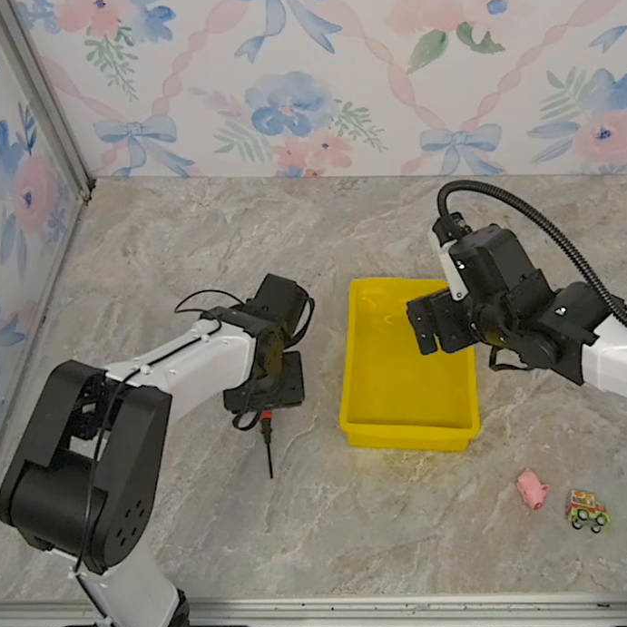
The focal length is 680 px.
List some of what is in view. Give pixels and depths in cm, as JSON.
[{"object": "colourful toy car", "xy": [582, 509], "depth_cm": 84.0}, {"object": "pink pig toy", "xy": [529, 485], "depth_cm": 86.0}]
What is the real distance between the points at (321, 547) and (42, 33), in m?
0.841
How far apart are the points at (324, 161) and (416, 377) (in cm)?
46.7
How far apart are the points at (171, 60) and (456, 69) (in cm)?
45.2
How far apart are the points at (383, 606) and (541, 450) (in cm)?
28.6
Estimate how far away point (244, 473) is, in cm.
89.5
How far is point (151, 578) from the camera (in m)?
0.615
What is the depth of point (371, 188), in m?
1.222
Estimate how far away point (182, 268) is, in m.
1.107
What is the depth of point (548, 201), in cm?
119.9
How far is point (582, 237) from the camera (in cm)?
114.7
